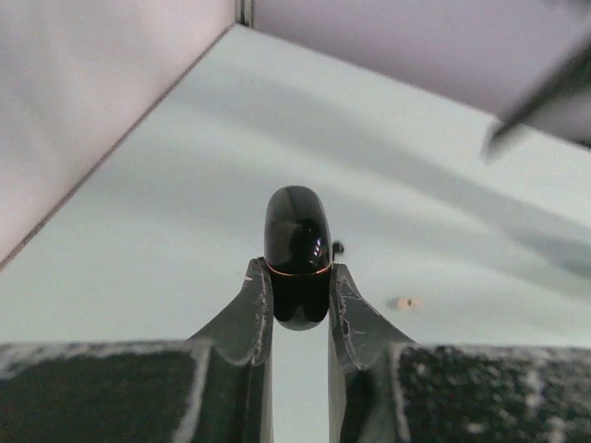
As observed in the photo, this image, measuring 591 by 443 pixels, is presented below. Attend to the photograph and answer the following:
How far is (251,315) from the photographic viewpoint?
0.311 ft

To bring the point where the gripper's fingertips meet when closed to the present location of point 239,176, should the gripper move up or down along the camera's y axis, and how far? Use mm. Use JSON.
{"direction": "up", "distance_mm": 82}

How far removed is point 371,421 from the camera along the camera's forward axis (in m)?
0.031

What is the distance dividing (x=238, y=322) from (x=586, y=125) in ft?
2.840

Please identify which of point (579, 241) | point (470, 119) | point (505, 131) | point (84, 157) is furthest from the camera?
point (470, 119)

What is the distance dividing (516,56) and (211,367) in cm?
80.8

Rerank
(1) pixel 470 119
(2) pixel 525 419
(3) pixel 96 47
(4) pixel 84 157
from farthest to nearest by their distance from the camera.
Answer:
(1) pixel 470 119 > (4) pixel 84 157 > (3) pixel 96 47 > (2) pixel 525 419

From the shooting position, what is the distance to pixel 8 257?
0.462m

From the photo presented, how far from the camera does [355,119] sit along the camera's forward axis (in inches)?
25.74

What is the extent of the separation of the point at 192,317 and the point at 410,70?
615 millimetres

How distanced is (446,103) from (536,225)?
10.62 inches

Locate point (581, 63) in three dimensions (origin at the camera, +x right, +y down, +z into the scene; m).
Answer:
(0.082, -0.045, 0.109)

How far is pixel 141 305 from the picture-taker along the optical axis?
44.6 cm

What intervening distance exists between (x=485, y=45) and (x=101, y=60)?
2.003ft

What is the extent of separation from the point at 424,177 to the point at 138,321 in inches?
17.27

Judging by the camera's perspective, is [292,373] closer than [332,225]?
Yes

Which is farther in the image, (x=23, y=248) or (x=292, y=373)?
(x=23, y=248)

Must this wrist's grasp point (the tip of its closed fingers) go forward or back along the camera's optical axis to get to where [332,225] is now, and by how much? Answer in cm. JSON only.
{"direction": "forward", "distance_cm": 38.3}

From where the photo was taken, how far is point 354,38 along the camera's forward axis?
2.500ft

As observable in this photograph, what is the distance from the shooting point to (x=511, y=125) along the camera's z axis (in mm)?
120

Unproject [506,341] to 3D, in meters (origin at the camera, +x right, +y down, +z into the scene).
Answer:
(0.257, 0.145, 0.469)

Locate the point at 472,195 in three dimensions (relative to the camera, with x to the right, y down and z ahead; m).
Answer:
(0.269, -0.040, 0.593)

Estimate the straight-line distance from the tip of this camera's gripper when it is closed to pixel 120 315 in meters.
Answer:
0.357

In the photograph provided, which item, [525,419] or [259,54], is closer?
[525,419]

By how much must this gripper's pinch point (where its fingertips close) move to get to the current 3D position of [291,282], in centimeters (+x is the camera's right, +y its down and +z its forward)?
(-0.6, -0.1, -3.1)

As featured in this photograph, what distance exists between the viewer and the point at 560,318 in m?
0.495

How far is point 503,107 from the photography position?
75.2cm
